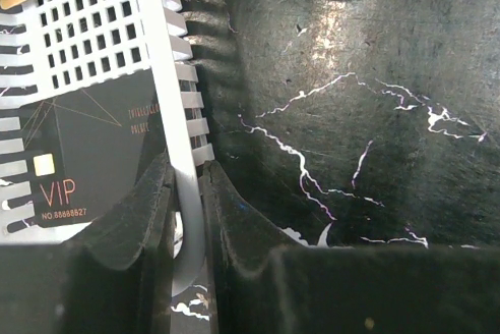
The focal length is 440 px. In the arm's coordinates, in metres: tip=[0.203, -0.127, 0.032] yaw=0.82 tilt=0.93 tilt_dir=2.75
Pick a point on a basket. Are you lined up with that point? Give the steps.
Basket: at (13, 56)
Where the gripper would land if it went straight down: (212, 161)
Gap right in the image ≈ -0.095 m
Gap up in the image ≈ 0.043 m
Image right, in the arm's axes = (cos(yaw), sin(yaw)) = (cos(0.82), sin(0.82)) = (0.682, 0.731)
Image up, in the arm's axes = (-sin(yaw), cos(yaw)) = (-0.731, 0.682)
Move = gap right × image right + gap up × image up = -0.095 × (0.682, 0.731) + 0.043 × (-0.731, 0.682) = (-0.096, -0.040) m
Target = tip + move = (0.203, -0.127) + (-0.096, -0.040) = (0.107, -0.167) m
Distance to move = √((-0.096)² + (-0.040)²) = 0.104 m
Lined up (within 0.02 m)? 0.104 ≥ 0.02, so no
